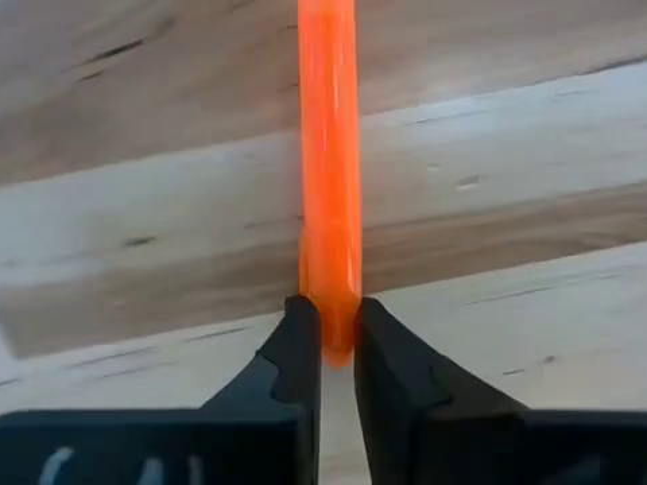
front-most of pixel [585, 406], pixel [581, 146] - Pixel [581, 146].
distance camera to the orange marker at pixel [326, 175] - 8 cm.
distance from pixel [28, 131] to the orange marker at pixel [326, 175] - 6 cm.
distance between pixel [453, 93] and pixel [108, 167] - 7 cm.
